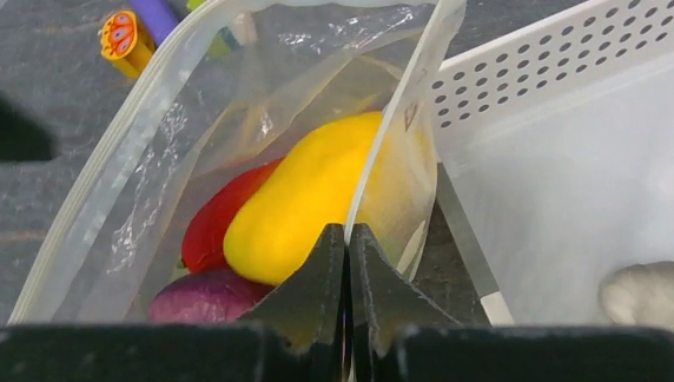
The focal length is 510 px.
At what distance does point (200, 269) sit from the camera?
233mm

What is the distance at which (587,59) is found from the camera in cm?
34.5

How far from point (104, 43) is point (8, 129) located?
0.35 metres

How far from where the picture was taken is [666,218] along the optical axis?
1.043 feet

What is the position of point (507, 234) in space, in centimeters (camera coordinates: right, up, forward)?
(11.6, -2.9, 34.3)

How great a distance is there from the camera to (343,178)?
0.707 ft

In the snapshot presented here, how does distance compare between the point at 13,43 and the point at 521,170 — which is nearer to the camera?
the point at 521,170

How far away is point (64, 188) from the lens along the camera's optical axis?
48.2cm

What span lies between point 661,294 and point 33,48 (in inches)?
25.58

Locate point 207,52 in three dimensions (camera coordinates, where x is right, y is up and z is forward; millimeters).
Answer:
(-45, 48, 177)

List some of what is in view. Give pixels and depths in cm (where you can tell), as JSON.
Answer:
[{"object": "purple onion", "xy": [204, 298]}, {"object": "yellow mango", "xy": [310, 198], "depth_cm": 21.4}, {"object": "zipper", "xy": [151, 87], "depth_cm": 16.9}]

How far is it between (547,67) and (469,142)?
0.08 metres

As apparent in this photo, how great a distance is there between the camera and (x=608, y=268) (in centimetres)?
31.6

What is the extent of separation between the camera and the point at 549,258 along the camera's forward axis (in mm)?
329

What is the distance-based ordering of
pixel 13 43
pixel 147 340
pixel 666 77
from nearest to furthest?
pixel 147 340
pixel 666 77
pixel 13 43

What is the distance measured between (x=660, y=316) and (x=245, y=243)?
0.23m

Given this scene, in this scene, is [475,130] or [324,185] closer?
[324,185]

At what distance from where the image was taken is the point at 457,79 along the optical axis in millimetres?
324
